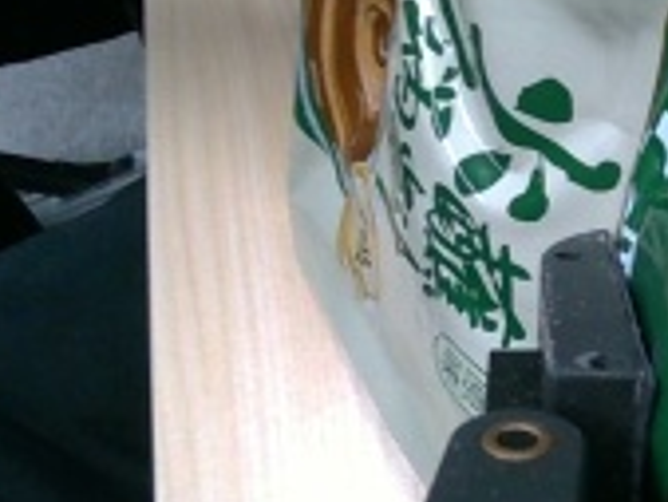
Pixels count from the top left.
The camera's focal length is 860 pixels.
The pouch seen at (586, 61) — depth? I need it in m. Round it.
0.09 metres
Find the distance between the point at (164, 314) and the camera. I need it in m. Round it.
0.23 metres
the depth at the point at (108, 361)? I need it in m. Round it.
0.28 metres
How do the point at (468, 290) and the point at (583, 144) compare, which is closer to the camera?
The point at (583, 144)
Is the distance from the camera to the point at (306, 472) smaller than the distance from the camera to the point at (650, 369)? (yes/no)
No
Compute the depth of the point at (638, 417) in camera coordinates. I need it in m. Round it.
0.07 metres
